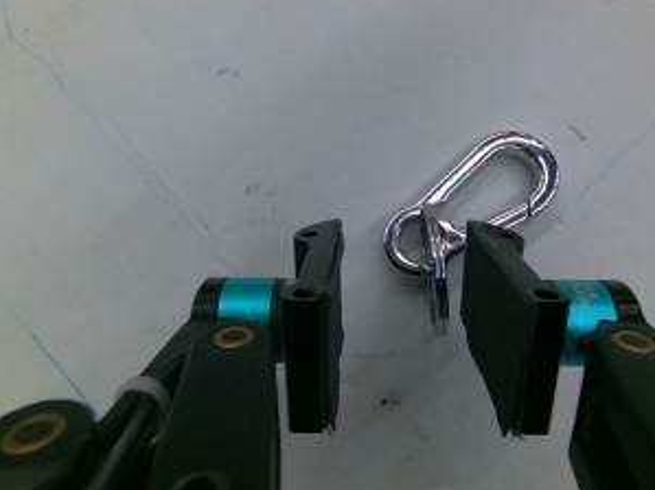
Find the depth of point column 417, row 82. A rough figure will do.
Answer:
5 in.
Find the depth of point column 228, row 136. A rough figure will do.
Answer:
5 in.
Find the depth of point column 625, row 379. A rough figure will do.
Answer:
2 in.
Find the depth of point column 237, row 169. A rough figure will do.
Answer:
5 in.
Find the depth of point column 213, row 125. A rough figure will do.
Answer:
5 in.
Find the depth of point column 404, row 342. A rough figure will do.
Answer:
5 in.
